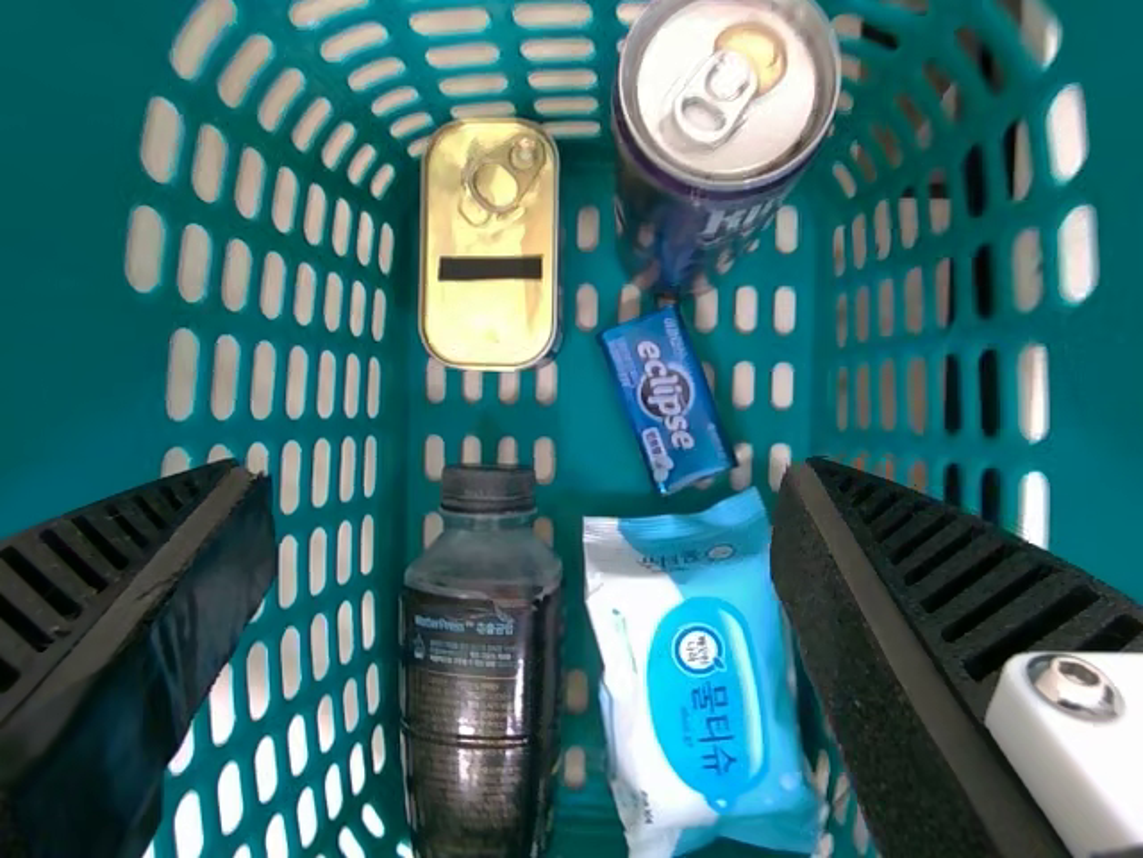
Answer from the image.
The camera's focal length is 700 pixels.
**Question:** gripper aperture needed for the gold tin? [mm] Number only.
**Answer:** 54

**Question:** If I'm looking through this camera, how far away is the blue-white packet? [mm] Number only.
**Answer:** 271

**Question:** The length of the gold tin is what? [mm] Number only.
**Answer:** 99

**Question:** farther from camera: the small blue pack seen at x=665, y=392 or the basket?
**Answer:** small blue pack

